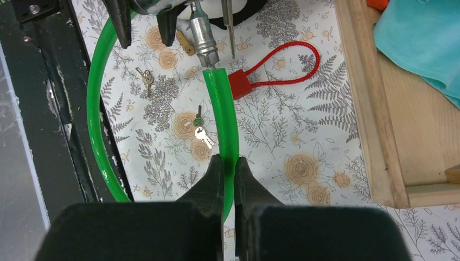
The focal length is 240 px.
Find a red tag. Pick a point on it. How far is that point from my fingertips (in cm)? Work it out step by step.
Where the fingertips would meet: pixel (230, 162), depth ≈ 14.9 cm
Red tag: pixel (240, 84), depth ≈ 32.4 cm
Ahead = object depth - fingertip depth = 32.4 - 14.9 = 17.5 cm
Right of the fingertips ≈ 1.2 cm
Down from the fingertips ≈ -8.5 cm
Straight-line distance = √(ahead² + right² + down²) = √(17.5² + 1.2² + (-8.5)²) = 19.5 cm
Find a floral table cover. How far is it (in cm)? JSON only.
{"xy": [299, 137], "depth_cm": 32.6}
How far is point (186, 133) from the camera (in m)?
0.339
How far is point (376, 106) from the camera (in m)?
0.272
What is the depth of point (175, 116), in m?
0.343
